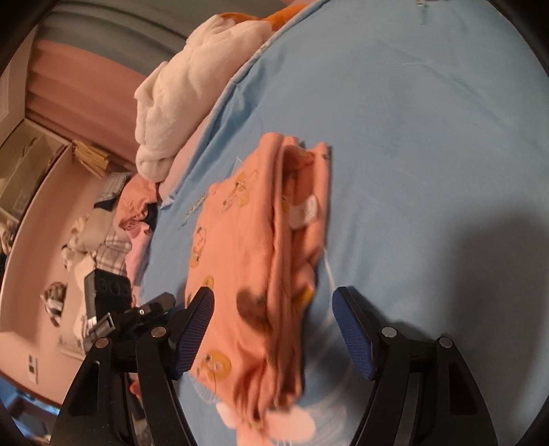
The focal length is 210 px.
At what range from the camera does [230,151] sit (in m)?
0.310

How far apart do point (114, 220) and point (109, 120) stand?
759mm

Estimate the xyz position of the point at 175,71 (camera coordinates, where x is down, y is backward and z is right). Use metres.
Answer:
(-0.331, -0.297, -0.200)

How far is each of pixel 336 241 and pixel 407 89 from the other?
12.1 cm

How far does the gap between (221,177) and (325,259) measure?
0.766 ft

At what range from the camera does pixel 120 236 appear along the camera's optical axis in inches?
37.84

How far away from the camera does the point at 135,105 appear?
0.940m

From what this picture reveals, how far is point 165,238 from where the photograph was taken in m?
0.491

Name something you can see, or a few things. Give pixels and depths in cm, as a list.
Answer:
- white blanket (178, 103): 34.7 cm

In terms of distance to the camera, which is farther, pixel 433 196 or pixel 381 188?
pixel 381 188

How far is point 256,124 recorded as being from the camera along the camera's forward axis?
262 mm

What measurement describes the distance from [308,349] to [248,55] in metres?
0.465

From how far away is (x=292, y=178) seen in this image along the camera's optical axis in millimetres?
144

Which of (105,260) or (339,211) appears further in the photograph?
(105,260)

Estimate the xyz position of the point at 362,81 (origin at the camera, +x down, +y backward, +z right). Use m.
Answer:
(-0.127, -0.131, 0.073)

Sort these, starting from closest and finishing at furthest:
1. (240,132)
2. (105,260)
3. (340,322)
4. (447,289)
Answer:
(447,289) < (340,322) < (240,132) < (105,260)

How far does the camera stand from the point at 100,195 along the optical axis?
1.177 metres

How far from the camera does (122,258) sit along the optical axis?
939mm
